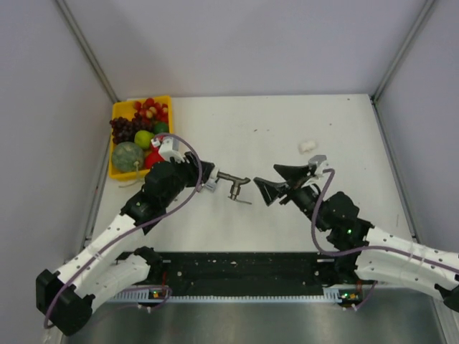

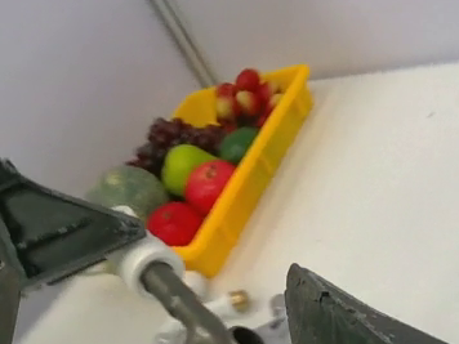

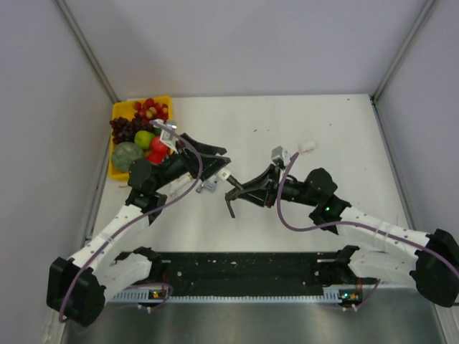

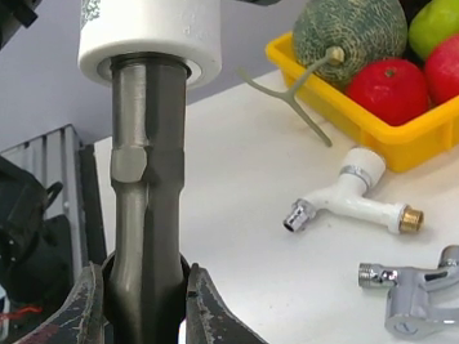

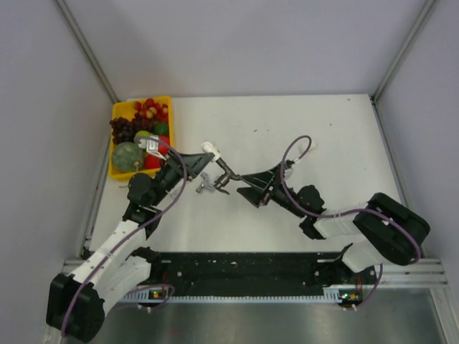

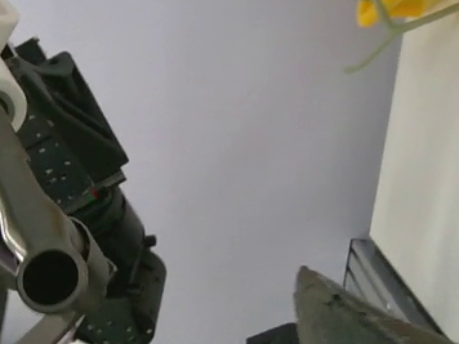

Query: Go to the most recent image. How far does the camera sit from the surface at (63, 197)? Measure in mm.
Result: Approximately 255 millimetres.
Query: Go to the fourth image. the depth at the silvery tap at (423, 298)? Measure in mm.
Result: Roughly 383 millimetres.
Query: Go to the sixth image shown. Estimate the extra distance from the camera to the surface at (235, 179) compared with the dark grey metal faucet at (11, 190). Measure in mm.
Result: The surface at (235, 179) sits 576 millimetres further back.
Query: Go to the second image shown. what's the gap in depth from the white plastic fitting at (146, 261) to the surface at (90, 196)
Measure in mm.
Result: The surface at (90, 196) sits 368 millimetres further back.
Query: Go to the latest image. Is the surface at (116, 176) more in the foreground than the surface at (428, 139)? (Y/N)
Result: Y.
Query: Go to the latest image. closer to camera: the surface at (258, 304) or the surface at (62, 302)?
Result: The surface at (62, 302) is the nearer one.
